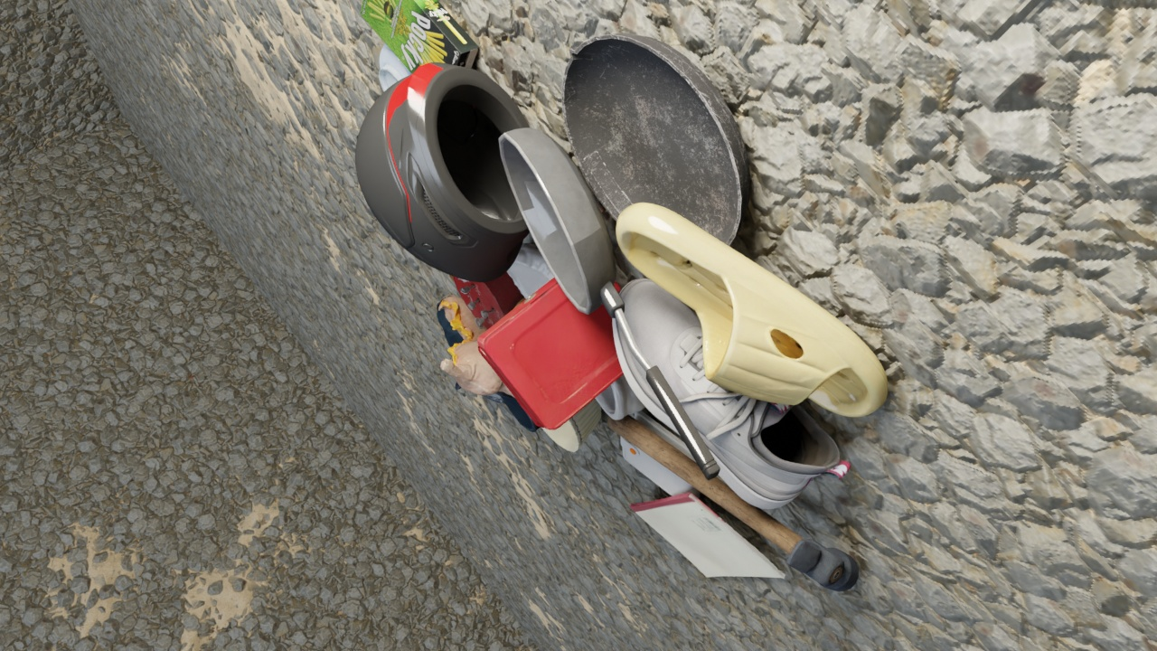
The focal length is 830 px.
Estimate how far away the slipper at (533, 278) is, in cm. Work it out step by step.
Edge pixels: (521, 248), (635, 414)
True span across the line of sight ≈ 24.0 cm
Apparent span = sqrt((635 - 521)^2 + (414 - 248)^2) = 201 px
Depth = focal length * true span / apparent span = 830 * 24.0 / 201 = 99.1 cm
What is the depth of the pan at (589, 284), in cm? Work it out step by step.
Edge pixels: (531, 129), (706, 477)
True span across the line of sight ≈ 33.7 cm
Apparent span = sqrt((706 - 531)^2 + (477 - 129)^2) = 390 px
Depth = focal length * true span / apparent span = 830 * 33.7 / 390 = 71.7 cm
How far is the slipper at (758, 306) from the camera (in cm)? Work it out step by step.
Edge pixels: (615, 231), (883, 404)
True span across the line of sight ≈ 25.6 cm
Apparent span = sqrt((883 - 615)^2 + (404 - 231)^2) = 319 px
Depth = focal length * true span / apparent span = 830 * 25.6 / 319 = 66.6 cm
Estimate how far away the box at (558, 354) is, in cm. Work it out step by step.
Edge pixels: (508, 389), (606, 312)
True span across the line of sight ≈ 13.3 cm
Apparent span = sqrt((606 - 508)^2 + (389 - 312)^2) = 125 px
Depth = focal length * true span / apparent span = 830 * 13.3 / 125 = 88.3 cm
